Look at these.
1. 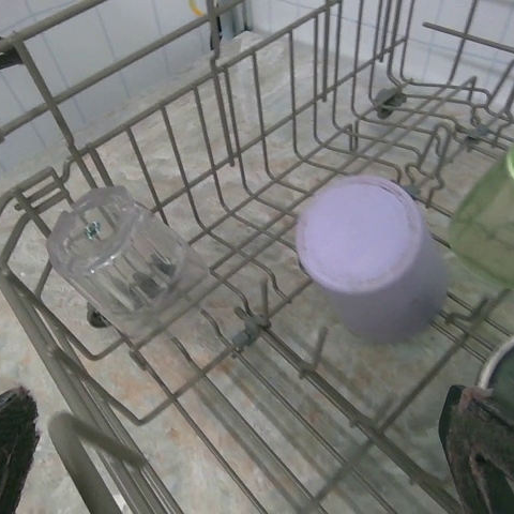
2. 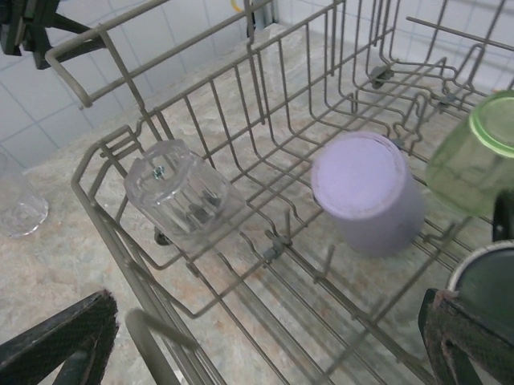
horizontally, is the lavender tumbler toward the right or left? right
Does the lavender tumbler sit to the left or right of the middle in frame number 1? right
